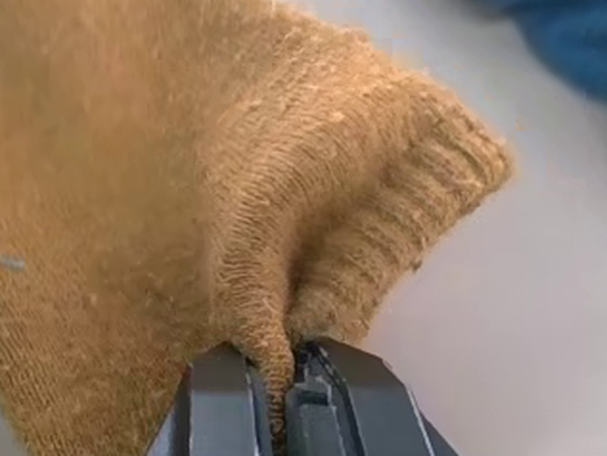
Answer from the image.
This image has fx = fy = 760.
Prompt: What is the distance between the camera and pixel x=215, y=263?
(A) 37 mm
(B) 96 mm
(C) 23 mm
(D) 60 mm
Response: B

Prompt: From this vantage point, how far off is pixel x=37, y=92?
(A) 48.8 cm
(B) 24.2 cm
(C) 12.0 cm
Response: C

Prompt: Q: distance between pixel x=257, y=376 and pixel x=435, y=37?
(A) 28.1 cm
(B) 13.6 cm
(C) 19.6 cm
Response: B

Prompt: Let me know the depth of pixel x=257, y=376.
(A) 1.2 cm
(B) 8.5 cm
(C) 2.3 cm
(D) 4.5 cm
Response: B

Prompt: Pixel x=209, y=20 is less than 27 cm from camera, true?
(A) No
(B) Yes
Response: B

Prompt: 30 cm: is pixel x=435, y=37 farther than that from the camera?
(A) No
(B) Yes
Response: A

